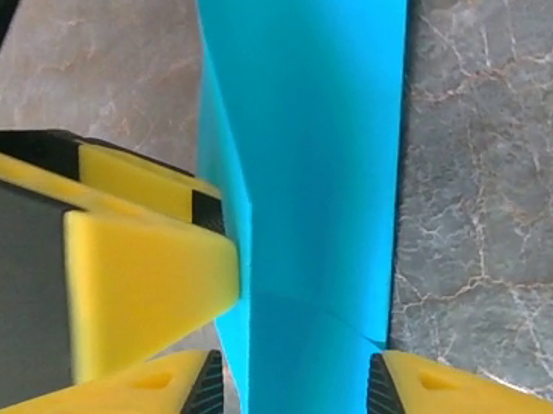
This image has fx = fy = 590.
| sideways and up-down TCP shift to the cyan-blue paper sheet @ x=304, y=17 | 0.1 in to the right; 1.5 in up |
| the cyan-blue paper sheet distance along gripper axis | 3.5 in |
